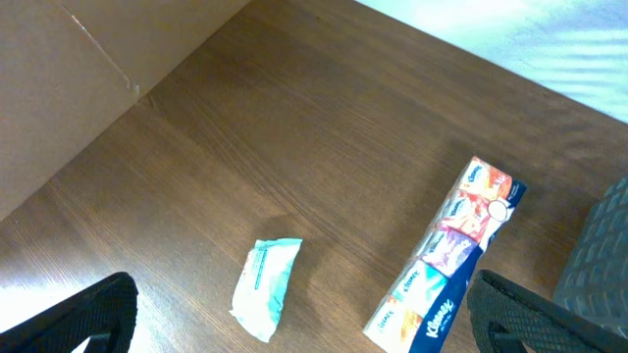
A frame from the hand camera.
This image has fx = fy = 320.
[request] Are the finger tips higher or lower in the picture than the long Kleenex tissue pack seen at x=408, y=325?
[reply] Higher.
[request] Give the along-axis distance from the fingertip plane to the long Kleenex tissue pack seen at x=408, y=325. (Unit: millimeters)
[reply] Approximately 170 millimeters.
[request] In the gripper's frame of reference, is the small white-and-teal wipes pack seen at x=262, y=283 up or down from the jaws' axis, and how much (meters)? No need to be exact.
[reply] 0.22 meters down.
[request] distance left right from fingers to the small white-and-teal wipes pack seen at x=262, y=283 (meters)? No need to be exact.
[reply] 0.06 meters left.
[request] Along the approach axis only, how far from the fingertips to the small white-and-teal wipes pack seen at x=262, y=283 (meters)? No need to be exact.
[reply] Approximately 0.22 meters.
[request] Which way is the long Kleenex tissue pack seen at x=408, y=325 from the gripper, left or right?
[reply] Right.
